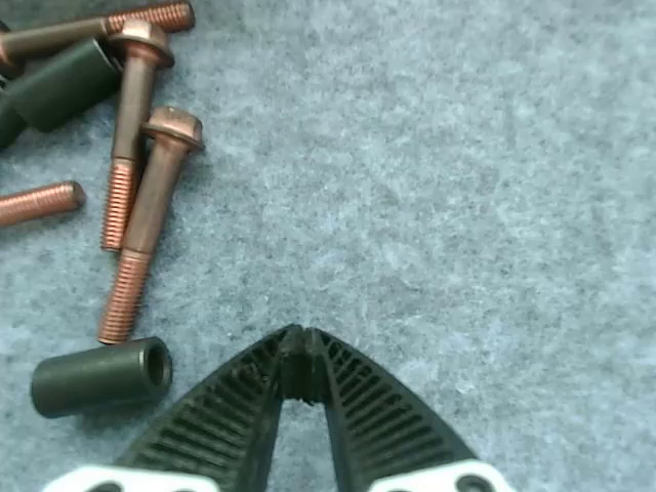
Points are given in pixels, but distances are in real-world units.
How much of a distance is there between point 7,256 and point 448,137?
15.0 centimetres

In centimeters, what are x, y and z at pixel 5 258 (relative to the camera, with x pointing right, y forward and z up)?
(-11.1, 15.4, -0.4)

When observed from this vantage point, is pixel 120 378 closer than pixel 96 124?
Yes

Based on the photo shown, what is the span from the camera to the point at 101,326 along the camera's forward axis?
5.56 inches

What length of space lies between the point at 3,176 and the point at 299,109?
10.5cm

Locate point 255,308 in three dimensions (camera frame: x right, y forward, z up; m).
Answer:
(-0.026, 0.143, -0.019)

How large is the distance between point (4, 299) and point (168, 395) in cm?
6.5

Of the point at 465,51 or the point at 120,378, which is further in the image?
the point at 465,51

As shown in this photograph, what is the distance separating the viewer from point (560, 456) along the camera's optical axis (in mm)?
129

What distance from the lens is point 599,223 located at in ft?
0.451

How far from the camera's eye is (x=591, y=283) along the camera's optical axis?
0.443ft

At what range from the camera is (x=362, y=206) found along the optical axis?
0.145m

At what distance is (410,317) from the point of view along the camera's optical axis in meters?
0.138

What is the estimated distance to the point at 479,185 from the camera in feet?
0.468

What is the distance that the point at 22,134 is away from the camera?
162 millimetres

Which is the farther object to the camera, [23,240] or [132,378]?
[23,240]

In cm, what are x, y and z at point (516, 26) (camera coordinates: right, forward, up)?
(5.7, 15.0, 7.1)

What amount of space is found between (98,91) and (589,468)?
7.40 inches

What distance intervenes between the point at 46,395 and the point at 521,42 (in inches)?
6.99

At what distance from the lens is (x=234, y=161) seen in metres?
0.152
